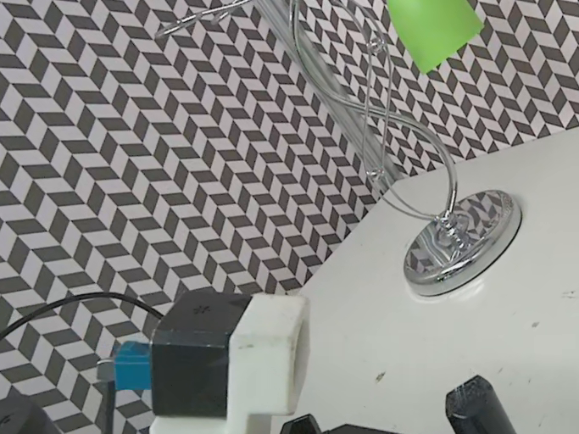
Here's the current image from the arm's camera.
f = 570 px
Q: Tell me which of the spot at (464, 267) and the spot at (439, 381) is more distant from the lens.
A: spot at (464, 267)
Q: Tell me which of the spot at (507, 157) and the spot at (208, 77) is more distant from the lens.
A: spot at (208, 77)
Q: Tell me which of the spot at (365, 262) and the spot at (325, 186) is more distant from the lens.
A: spot at (325, 186)
